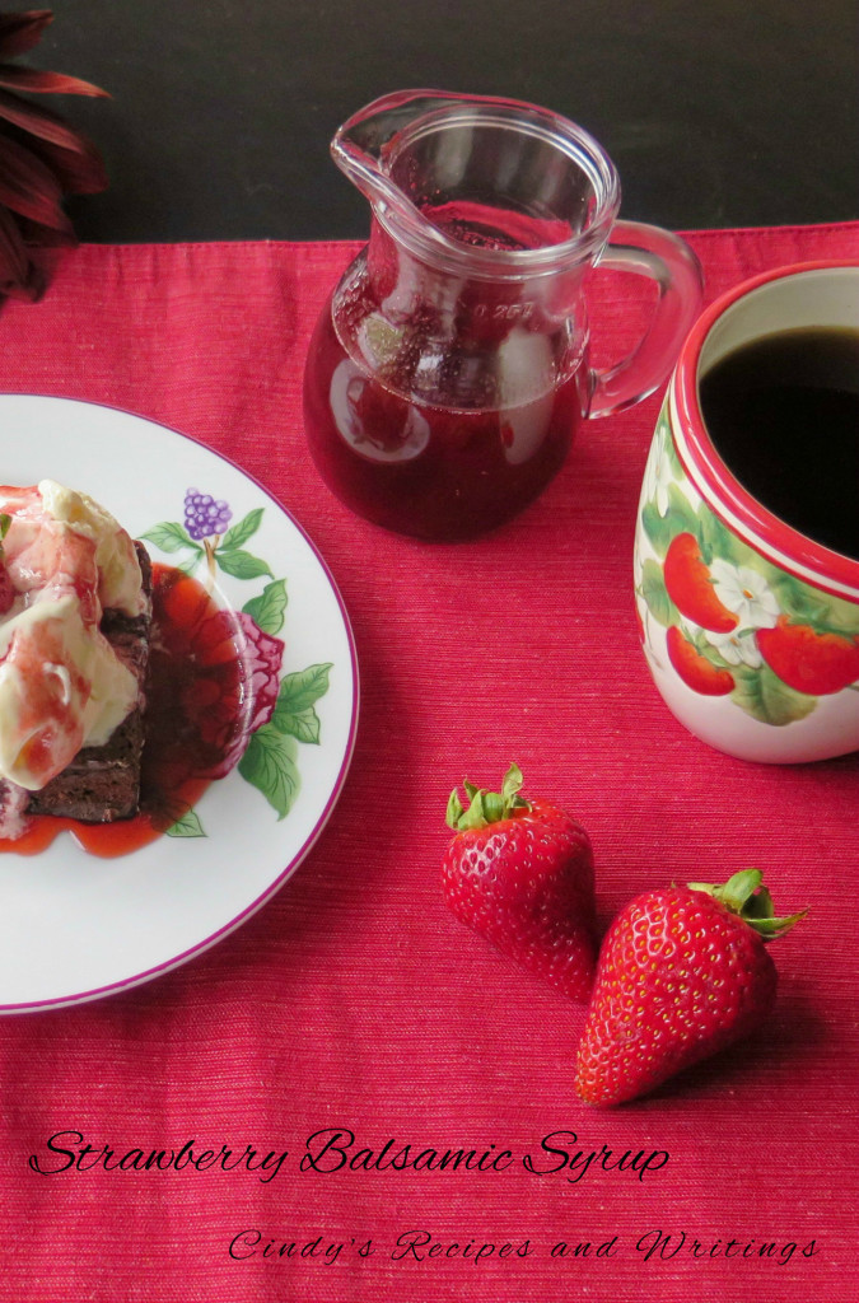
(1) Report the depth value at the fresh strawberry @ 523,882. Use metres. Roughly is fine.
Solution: Approx. 0.37 m
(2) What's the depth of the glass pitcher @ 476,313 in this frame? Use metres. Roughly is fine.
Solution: Approx. 0.39 m
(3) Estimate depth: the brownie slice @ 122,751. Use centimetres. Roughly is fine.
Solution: Approx. 39 cm
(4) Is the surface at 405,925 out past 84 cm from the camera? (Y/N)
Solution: N
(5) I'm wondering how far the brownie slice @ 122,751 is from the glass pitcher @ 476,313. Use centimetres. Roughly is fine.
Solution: Approx. 12 cm
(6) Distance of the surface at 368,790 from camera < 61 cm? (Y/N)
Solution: Y
